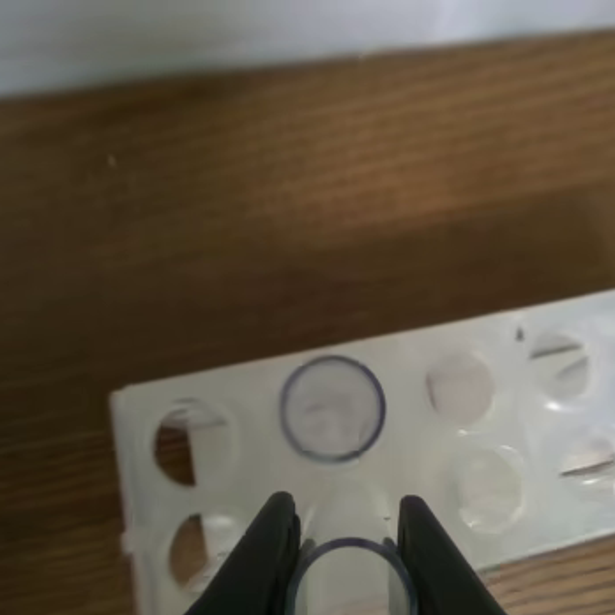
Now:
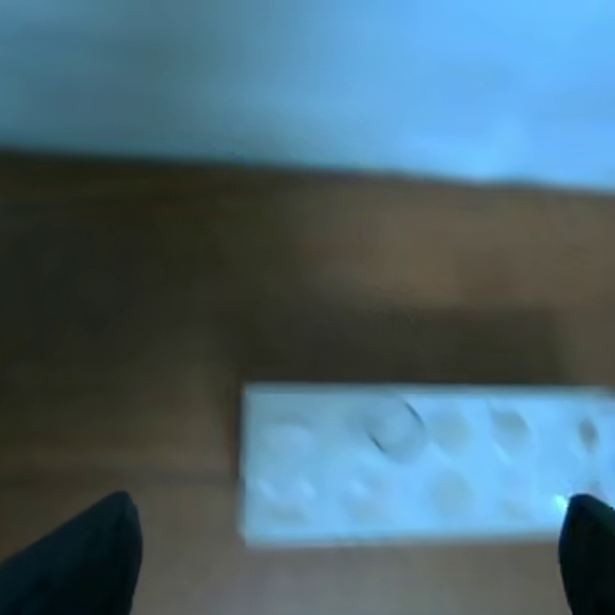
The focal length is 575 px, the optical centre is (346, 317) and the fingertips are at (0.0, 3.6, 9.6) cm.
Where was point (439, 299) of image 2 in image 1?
[427, 204]
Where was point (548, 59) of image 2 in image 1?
out of view
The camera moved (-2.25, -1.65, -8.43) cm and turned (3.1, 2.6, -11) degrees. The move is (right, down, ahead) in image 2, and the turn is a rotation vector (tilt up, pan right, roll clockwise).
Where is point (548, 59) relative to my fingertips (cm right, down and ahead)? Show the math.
Match in image 1: out of view, so can't triangulate
Depth ≈ 25.9 cm
Right of the camera ≈ 9.2 cm
Down from the camera ≈ -11.8 cm
From the fingertips = (right, down, depth) − fingertips = (9.2, -11.8, 25.9) − (0.0, 3.6, 9.6) = (9.2, -15.4, 16.3) cm
Would the fingertips close on that exact spot? no
